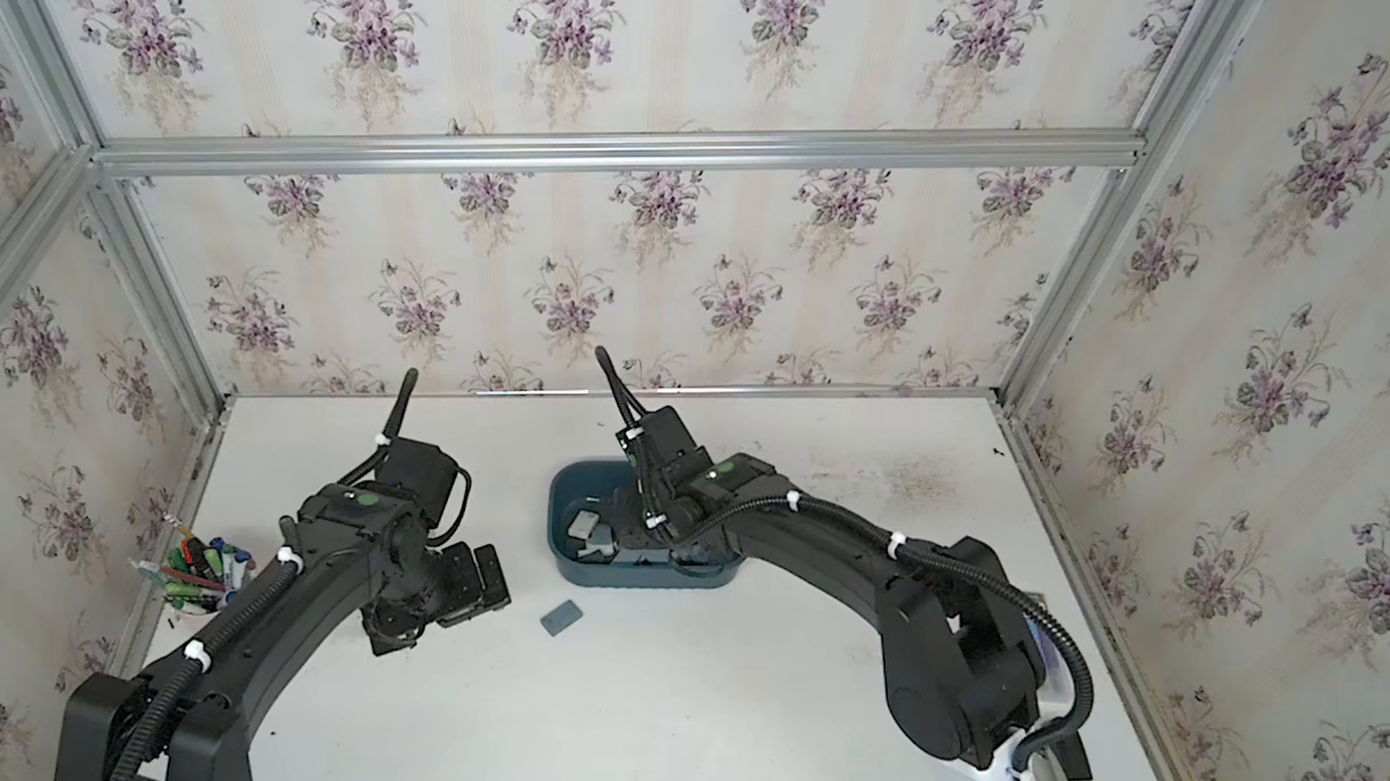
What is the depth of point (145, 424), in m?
1.10
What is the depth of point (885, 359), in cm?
123.4
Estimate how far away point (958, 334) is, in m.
1.19
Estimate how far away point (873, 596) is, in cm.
57.8
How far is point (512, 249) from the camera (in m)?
1.09
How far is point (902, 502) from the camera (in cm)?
110.5
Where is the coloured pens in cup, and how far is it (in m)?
(191, 576), 0.887 m
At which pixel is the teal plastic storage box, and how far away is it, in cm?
(582, 553), 102.8 cm
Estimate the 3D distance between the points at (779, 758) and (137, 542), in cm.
82.6
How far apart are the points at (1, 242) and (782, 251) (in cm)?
86.8
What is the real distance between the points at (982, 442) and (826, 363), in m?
0.24
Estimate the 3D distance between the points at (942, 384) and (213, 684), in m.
1.12
